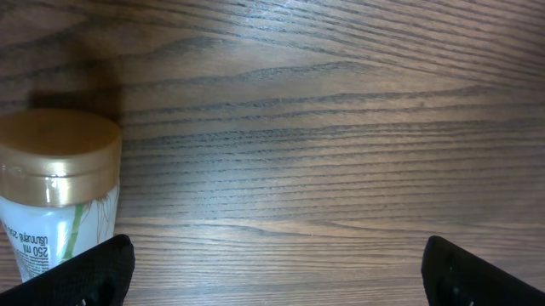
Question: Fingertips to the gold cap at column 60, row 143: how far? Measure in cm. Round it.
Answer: Around 10 cm.

